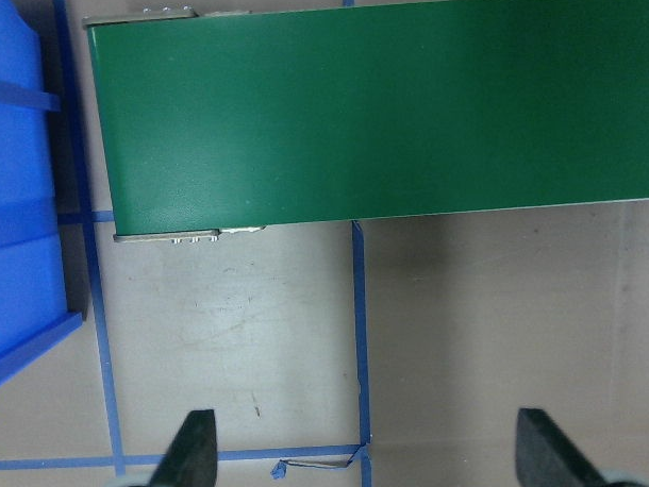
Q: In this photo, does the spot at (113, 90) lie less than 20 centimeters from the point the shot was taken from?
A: No.
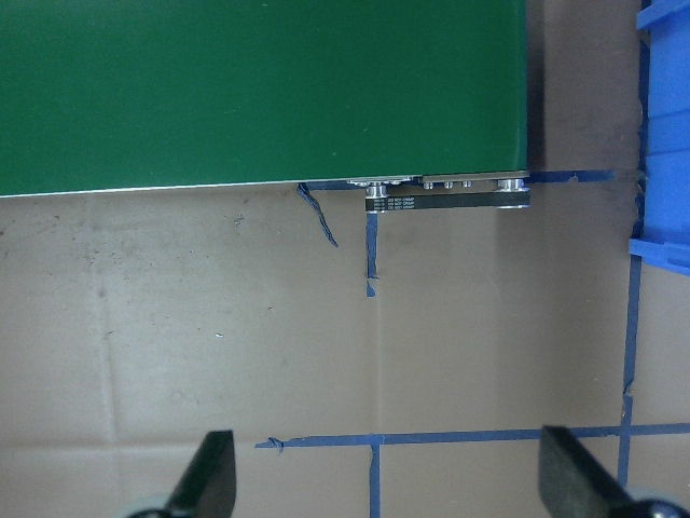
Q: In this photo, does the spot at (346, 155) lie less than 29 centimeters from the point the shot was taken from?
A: No.
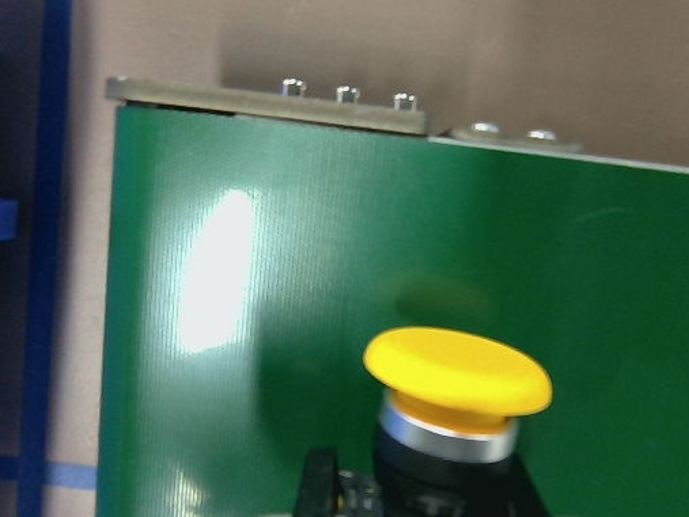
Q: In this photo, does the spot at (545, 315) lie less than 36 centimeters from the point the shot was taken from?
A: Yes.
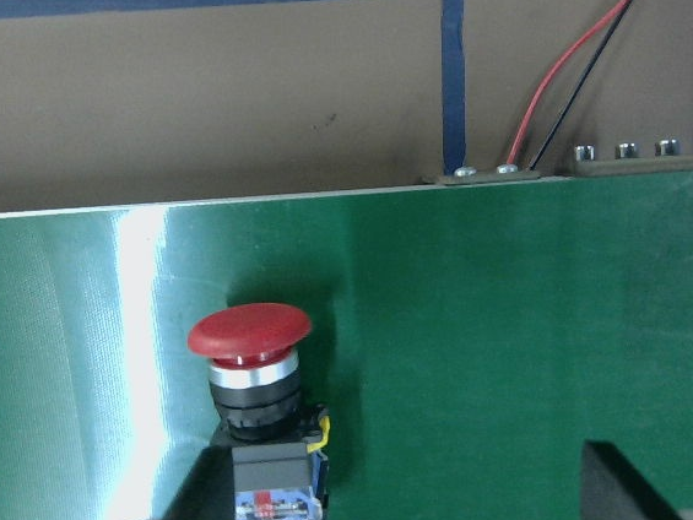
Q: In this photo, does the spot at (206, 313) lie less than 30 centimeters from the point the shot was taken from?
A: Yes.
